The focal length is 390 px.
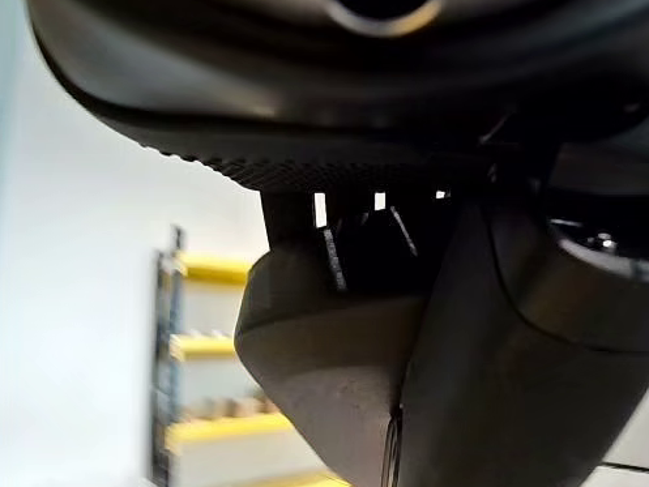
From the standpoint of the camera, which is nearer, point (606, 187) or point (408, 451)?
point (606, 187)

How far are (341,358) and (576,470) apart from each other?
0.166 feet

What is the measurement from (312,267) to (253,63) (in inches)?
1.88

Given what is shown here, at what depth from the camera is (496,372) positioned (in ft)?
0.20

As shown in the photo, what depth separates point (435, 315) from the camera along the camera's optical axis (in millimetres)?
73

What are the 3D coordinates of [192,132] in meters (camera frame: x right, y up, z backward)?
(-0.020, 0.017, -0.064)

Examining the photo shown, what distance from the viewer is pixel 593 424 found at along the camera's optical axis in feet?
0.20

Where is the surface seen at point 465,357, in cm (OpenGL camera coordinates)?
(2.4, -2.0, -6.5)

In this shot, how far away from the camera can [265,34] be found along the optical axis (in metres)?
0.06

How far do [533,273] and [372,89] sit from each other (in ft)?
0.11

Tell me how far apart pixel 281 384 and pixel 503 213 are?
6.7cm

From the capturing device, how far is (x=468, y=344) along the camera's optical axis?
0.211 feet

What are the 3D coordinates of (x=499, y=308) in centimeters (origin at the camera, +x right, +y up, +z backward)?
(2.7, -1.0, -5.8)

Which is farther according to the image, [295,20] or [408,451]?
[408,451]

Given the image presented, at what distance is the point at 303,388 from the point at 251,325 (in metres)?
0.02

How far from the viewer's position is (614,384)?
0.06 metres

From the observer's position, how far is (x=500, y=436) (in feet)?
0.21

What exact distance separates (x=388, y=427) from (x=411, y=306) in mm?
32

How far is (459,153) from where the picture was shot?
0.192 ft

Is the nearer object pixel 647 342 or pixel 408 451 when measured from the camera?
pixel 647 342

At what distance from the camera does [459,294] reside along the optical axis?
68 mm
